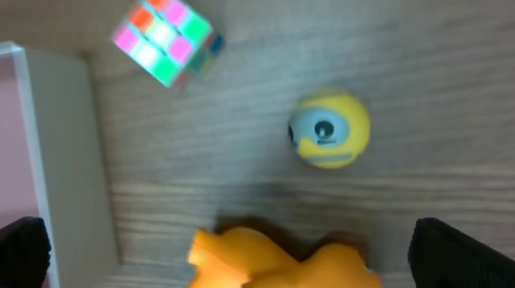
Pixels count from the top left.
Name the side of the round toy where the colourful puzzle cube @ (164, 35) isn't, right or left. right
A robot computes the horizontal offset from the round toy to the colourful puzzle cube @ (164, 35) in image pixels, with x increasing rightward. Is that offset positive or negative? negative
